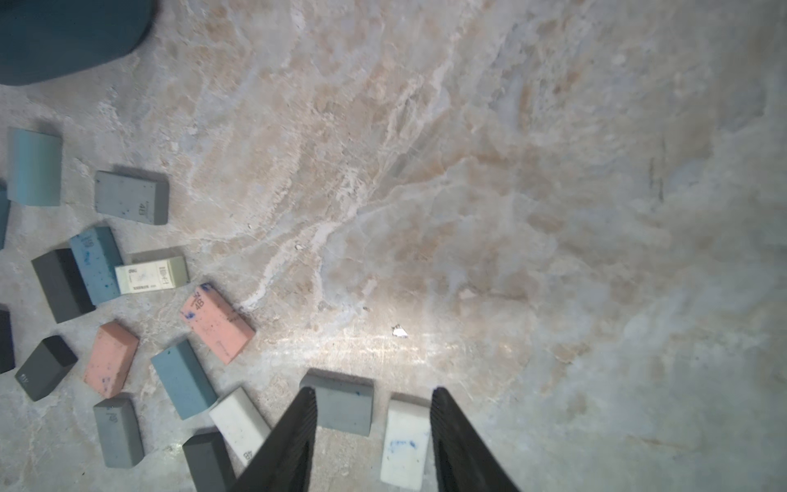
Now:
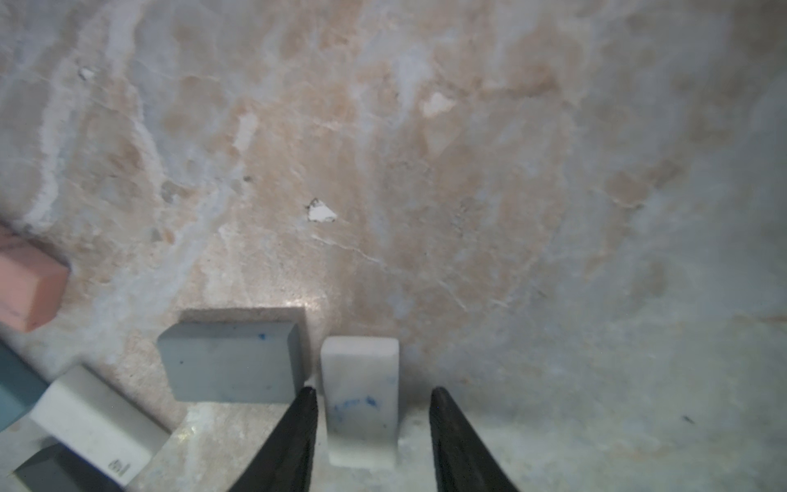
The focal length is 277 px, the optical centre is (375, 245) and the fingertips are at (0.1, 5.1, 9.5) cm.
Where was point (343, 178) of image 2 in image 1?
[414, 318]
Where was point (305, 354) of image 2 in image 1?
[375, 407]
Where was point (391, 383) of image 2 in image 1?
[425, 435]
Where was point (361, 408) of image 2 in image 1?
[406, 447]
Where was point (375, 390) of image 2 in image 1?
[415, 437]
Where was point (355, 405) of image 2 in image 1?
[403, 444]
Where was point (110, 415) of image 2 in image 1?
[254, 422]
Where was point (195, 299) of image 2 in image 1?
[319, 363]
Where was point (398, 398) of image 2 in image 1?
[427, 445]
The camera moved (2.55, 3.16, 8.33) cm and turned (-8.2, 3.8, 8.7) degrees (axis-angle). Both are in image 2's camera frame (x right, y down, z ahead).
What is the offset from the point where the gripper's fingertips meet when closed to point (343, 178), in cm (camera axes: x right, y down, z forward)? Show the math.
In image 1: (414, 318)
Lens distortion: small, but non-square pixels can throw off triangulation
Estimated depth: about 8.3 cm
Right of the camera = (x - centre x) * depth / focal length = (343 - 375) * 8.3 / 277 = -1.0 cm
Down from the camera = (y - centre y) * depth / focal length = (178 - 245) * 8.3 / 277 = -2.0 cm
Offset = (right, down, depth) - fingertips = (-1.0, -2.0, 8.3) - (0.1, 5.1, 9.5) = (-1.1, -7.1, -1.2) cm
Between the fingers? no
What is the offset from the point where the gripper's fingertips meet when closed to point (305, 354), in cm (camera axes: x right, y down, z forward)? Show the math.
In image 1: (375, 407)
Lens distortion: small
Without the rotation = (375, 407) rotated by (8.2, -3.8, -8.7) degrees = (377, 357)
Parallax in x = 377 - 305 = 72 px
Pixels from centre = 377 - 375 = 2 px
Depth = (focal length * move right - pixels from centre * move ahead) / parallax = (277 * 2.55 - 2 * 8.33) / 72 = (706.35 - 16.66) / 72 = 689.69 / 72 = 9.6 cm
Right of the camera: about -2.4 cm
Down from the camera: about 3.5 cm
Offset = (right, down, depth) - fingertips = (-2.4, 3.5, 9.6) - (0.1, 5.1, 9.5) = (-2.5, -1.6, 0.1) cm
Between the fingers? maybe
